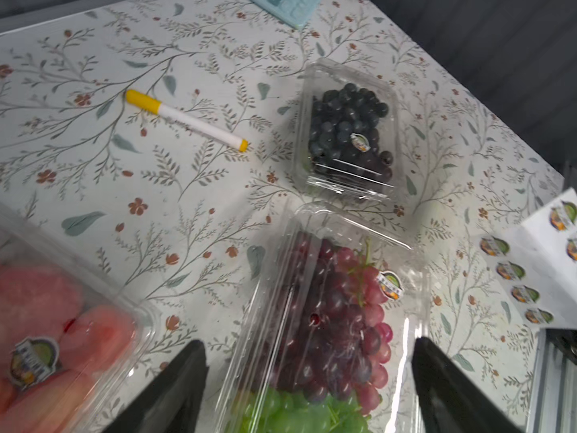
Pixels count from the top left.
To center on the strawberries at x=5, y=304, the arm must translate left.
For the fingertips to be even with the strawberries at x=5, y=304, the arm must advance 0.06 m.
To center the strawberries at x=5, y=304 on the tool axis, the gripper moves 0.19 m to the left and 0.04 m down.
